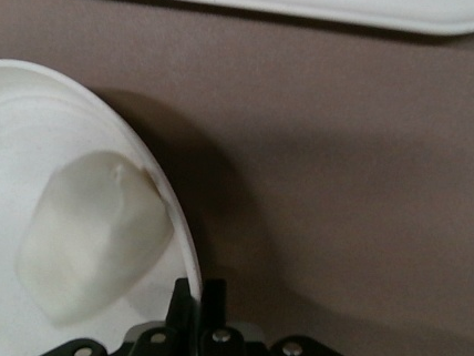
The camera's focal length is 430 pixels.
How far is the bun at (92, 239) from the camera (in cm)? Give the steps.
Real size ≈ 5.6 cm
Opposite edges: (47, 186), (132, 286)
Apparent size = sqrt((132 - 47)^2 + (286 - 186)^2) = 131 px
Depth = focal length * real size / apparent size = 430 * 5.6 / 131 = 18.4 cm
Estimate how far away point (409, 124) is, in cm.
14.4
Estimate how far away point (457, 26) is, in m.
0.131
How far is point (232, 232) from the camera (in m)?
0.170
